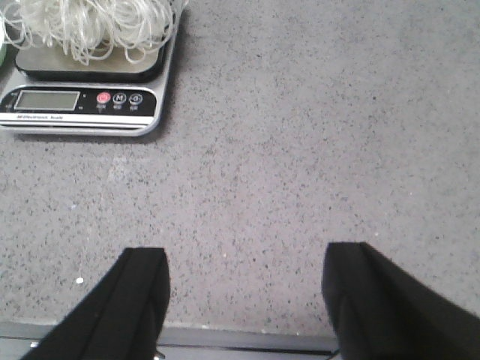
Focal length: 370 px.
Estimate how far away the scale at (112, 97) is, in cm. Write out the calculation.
Real span ~ 13.8 cm
Edges: (16, 64), (169, 68)
Span in the image = sqrt((169 - 16)**2 + (68 - 64)**2) = 153 px
Depth = focal length * real span / span in the image = 370 * 13.8 / 153 = 33.4 cm
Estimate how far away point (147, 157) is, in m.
0.325
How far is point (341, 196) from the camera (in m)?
0.301
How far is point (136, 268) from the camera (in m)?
0.108
